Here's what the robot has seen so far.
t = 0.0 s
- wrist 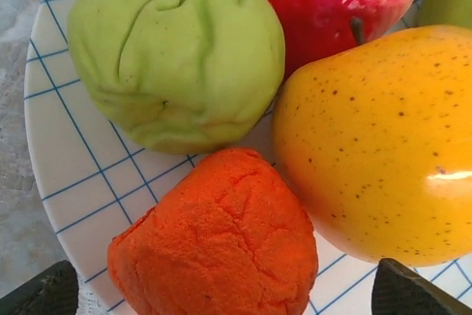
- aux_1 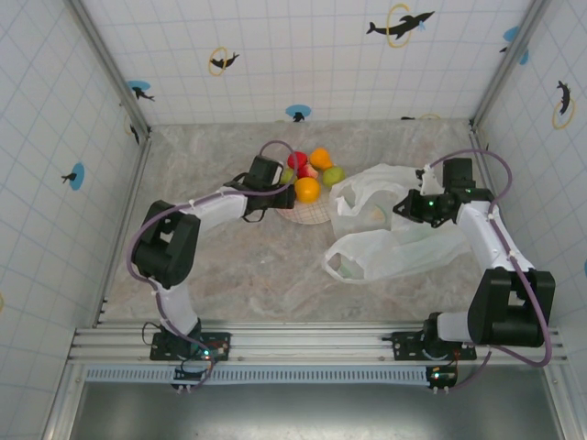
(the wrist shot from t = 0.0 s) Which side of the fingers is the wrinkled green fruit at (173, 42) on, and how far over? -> left by 0.5 in
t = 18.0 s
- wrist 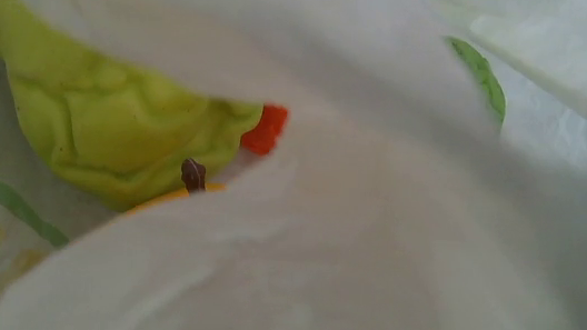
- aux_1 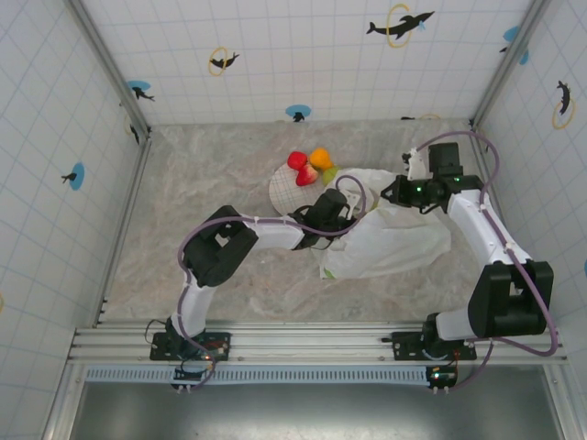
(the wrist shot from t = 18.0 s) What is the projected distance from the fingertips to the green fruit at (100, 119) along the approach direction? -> about 1.2 in
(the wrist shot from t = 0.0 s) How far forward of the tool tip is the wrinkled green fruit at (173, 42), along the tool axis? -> about 1.2 in
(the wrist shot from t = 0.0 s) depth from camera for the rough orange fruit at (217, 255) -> about 3.6 in
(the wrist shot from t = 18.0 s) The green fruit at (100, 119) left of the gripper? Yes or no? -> yes
